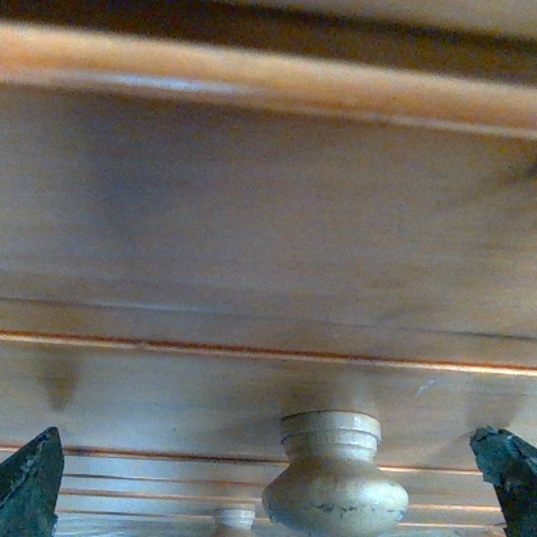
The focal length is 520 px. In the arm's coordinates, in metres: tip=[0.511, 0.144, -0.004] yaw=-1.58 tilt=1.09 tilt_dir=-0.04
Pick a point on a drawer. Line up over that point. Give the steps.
Drawer: at (133, 380)
Where the gripper would land: (266, 438)
Error right in the image ≈ -0.024 m
Error up in the image ≈ 0.001 m
Image right, in the arm's axes = (cos(yaw), sin(yaw)) = (cos(-1.58), sin(-1.58)) = (-0.009, -1.000)
Image up, in the arm's axes = (-sin(yaw), cos(yaw)) = (1.000, -0.009)
Move = error right × image right + error up × image up = -0.024 × (-0.009, -1.000) + 0.001 × (1.000, -0.009) = (0.001, 0.024) m
Target = tip + move = (0.511, 0.144) + (0.001, 0.024) = (0.512, 0.168) m
Distance to move = √(0.001² + 0.024²) = 0.024 m
Lined up before the move (within 0.02 m)? 0.024 ≥ 0.02, so no
